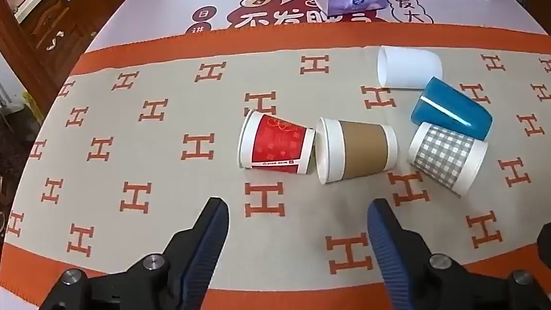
Of the red paper cup near (273, 143) or the blue plastic cup near (442, 106), which would a right-moving sweep hit last?
1) the red paper cup
2) the blue plastic cup
2
If the brown-sleeved paper cup near (348, 150) got shoved toward the blue plastic cup near (442, 106), would it move to the right from the camera's view?
1) yes
2) no
1
